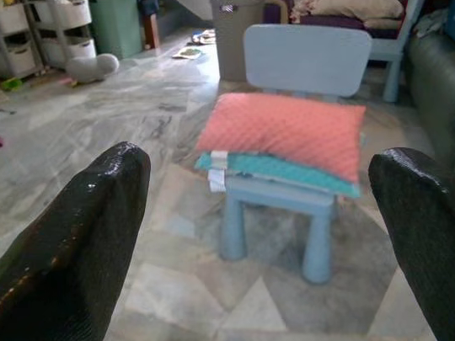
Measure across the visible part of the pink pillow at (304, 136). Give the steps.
Real size: about 39.2 cm
Edges: (207, 124), (359, 144)
Apparent size = sqrt((359 - 207)^2 + (144 - 124)^2) = 153 px
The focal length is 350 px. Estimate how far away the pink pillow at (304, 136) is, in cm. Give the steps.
Distance from the camera = focal length * real size / apparent size = 350 * 39.2 / 153 = 89.7 cm
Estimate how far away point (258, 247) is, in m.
1.098
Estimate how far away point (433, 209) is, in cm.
7.2
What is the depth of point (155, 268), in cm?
105.0
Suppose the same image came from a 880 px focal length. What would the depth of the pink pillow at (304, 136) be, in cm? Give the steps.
Distance from the camera = focal length * real size / apparent size = 880 * 39.2 / 153 = 225.5 cm
